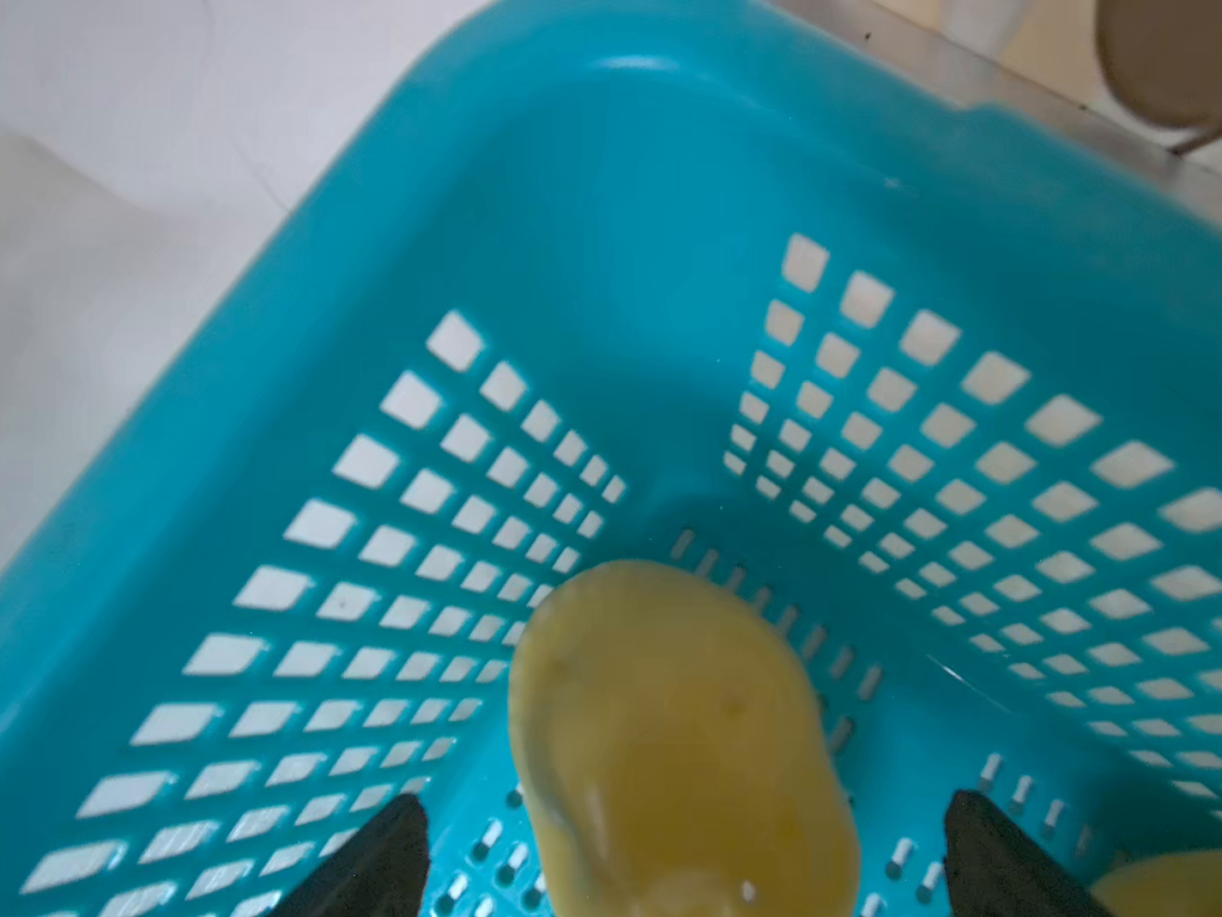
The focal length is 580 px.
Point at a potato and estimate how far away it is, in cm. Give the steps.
Position in the image: (670, 712)
Edges: (534, 835), (831, 760)
Apparent size = sqrt((831 - 534)^2 + (835 - 760)^2) = 306 px
Physical size: about 6.2 cm
Distance from the camera = focal length * physical size / apparent size = 580 * 6.2 / 306 = 11.8 cm
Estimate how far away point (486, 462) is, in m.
0.11
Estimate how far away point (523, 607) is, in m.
0.14
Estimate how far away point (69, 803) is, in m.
0.07
